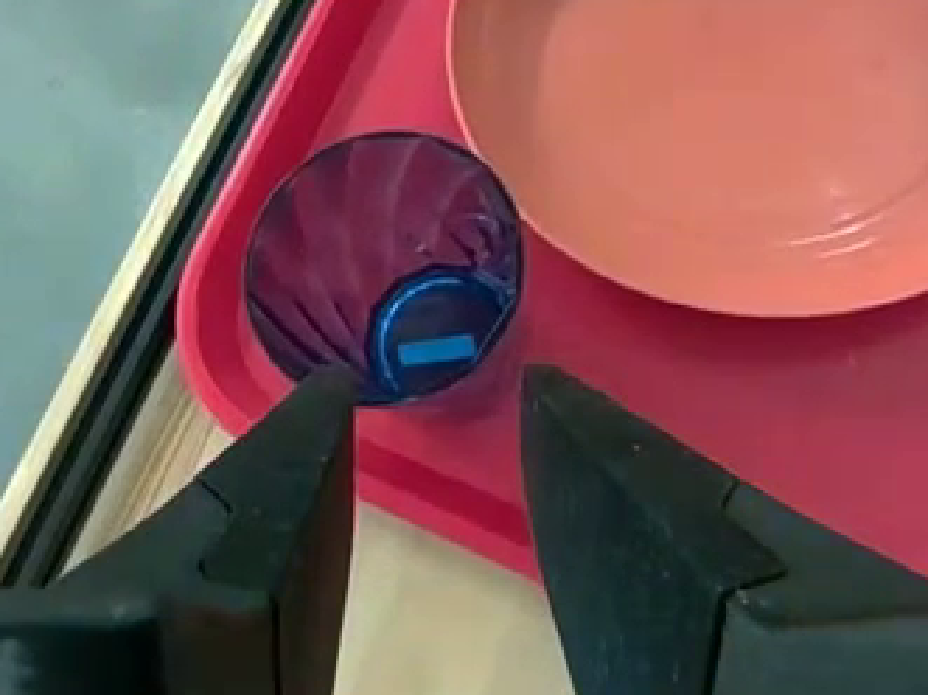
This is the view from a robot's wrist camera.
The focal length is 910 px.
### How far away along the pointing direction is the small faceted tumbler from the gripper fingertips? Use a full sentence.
To be level with the small faceted tumbler, the gripper must still advance 24.1 centimeters.

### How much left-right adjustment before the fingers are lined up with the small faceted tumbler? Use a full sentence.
Measured sideways from the fingers, the position of the small faceted tumbler is 0.2 centimeters left.

